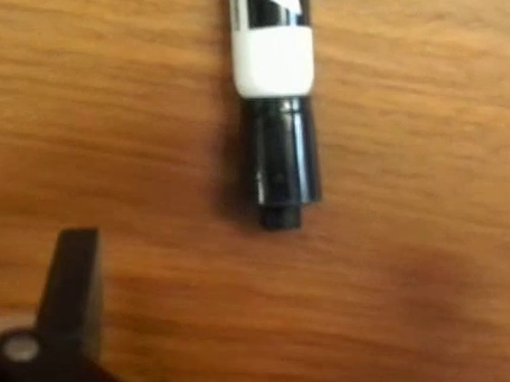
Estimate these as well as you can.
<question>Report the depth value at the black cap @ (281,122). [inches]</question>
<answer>~7.5 inches</answer>
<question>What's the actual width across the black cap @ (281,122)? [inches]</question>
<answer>~0.6 inches</answer>
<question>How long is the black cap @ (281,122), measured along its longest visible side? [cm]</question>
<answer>~2.9 centimeters</answer>
